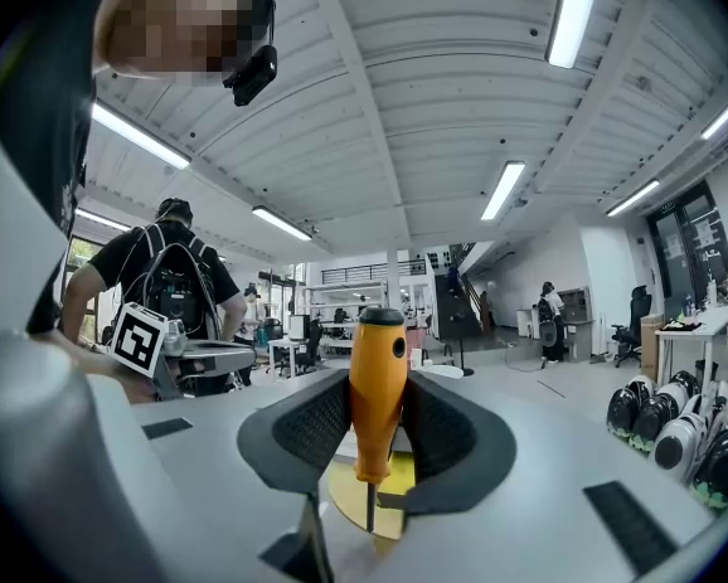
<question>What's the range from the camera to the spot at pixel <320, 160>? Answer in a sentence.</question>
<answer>As far as I can tell, the spot at pixel <320, 160> is 190 centimeters from the camera.</answer>
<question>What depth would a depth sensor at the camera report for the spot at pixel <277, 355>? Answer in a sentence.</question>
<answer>The spot at pixel <277, 355> lies at roughly 391 centimeters from the camera.</answer>
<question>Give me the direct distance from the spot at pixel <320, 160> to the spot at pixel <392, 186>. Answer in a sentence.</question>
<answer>The straight-line distance between the spot at pixel <320, 160> and the spot at pixel <392, 186> is 91 centimeters.</answer>
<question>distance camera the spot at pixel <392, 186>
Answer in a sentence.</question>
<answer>The spot at pixel <392, 186> is at a depth of 215 centimeters.</answer>
